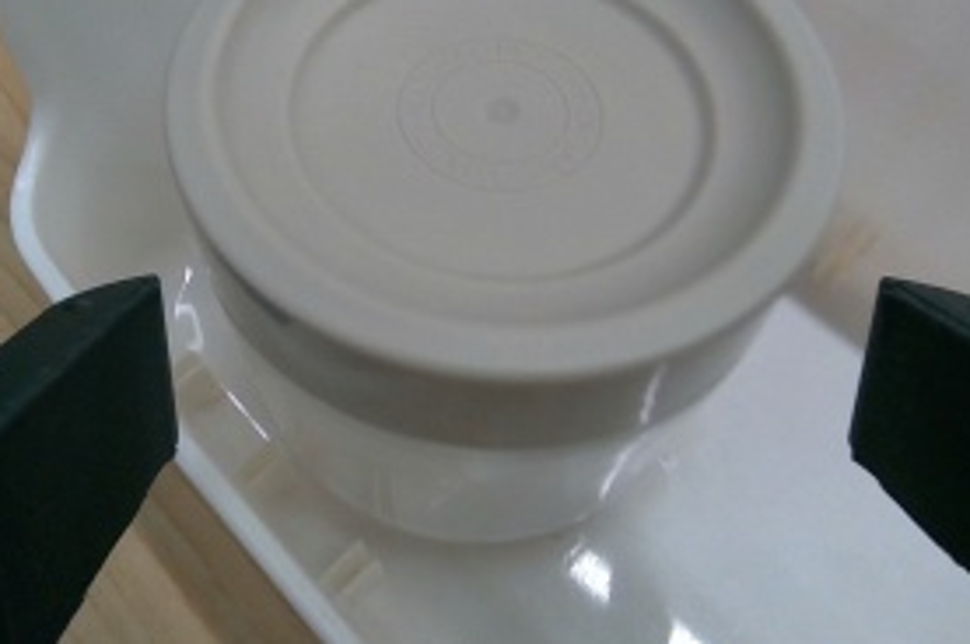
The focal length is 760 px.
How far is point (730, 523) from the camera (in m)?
0.150
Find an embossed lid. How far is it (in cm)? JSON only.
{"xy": [502, 99], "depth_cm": 9.5}
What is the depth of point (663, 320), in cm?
7.3
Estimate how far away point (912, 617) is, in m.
0.142
